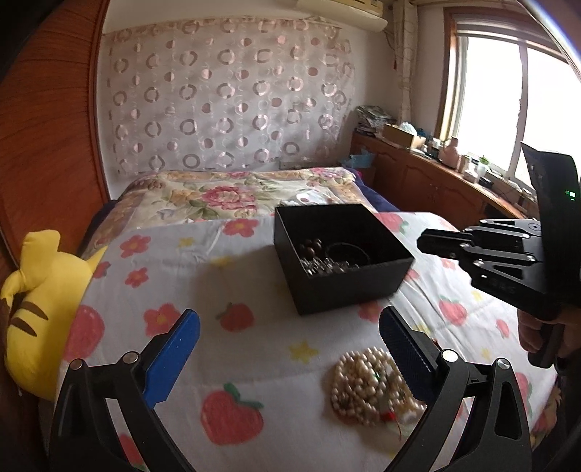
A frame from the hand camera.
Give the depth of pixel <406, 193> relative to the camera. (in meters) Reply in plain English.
Pixel <406, 193> sits 1.54 meters from the camera.
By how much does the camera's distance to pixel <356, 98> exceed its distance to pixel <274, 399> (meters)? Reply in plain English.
Pixel <356, 98> is more remote from the camera than pixel <274, 399> by 1.67 meters.
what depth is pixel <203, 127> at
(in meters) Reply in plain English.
The scene depth at pixel <203, 127> is 1.62 meters.
